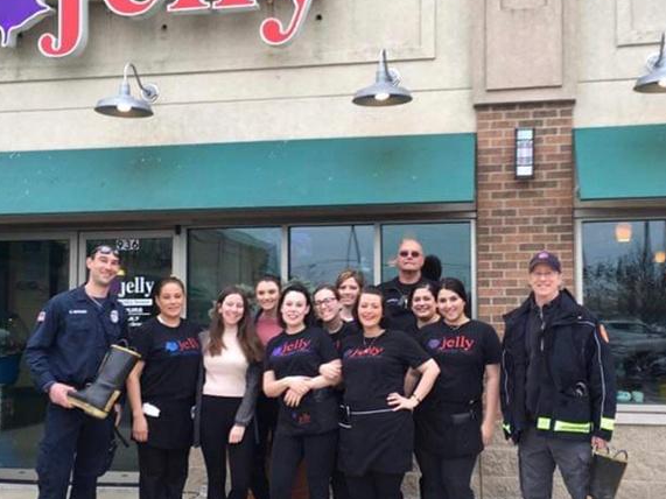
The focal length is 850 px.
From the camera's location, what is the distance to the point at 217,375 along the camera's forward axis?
17.5 ft

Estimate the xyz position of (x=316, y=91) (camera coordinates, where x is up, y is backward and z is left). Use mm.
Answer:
(1372, -7358, 142)

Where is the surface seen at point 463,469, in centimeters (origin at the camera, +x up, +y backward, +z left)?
(-132, -512, -78)

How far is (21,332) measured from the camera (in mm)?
7918

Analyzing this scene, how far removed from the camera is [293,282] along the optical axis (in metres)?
6.13

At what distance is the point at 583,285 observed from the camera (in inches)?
274

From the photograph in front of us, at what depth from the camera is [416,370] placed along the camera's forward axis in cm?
505

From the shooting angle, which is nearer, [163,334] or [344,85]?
[163,334]

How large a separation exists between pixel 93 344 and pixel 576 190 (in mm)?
3890

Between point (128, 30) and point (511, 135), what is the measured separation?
11.7 ft

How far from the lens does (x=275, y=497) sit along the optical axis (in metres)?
5.14

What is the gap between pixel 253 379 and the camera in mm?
5342

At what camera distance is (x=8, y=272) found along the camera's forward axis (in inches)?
312

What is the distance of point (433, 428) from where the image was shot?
5.11m

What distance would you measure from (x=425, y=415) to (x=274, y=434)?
3.38 feet

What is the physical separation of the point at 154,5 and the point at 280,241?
2.33 meters

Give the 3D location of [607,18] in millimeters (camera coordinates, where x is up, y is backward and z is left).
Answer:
(1903, -6966, -2253)

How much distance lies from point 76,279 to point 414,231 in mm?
3116

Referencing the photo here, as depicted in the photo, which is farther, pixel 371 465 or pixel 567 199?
pixel 567 199

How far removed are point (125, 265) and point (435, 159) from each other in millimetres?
2973

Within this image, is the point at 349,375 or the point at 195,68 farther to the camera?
the point at 195,68
